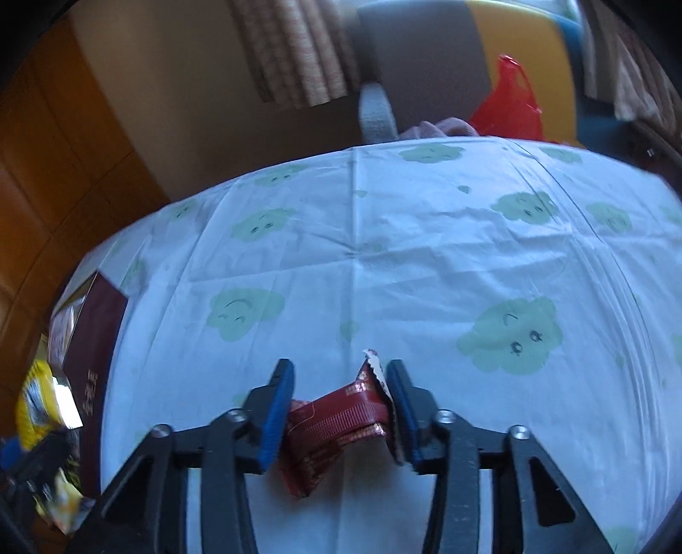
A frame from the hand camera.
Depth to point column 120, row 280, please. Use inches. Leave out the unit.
10.8
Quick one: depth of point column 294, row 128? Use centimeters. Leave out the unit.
104.3
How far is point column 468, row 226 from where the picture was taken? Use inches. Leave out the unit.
6.6
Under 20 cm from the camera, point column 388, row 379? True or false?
true
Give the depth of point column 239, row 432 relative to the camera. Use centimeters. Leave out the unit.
6.9
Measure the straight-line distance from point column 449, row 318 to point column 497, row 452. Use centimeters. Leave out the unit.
8.4
